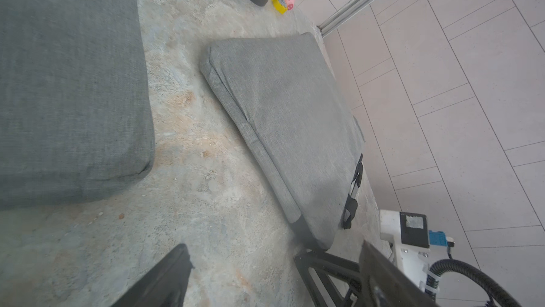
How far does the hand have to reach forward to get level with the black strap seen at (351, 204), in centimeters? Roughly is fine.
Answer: Still 22 cm.
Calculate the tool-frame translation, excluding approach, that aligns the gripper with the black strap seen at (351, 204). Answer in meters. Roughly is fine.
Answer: The gripper should go 0.14 m to the right and 0.20 m down.
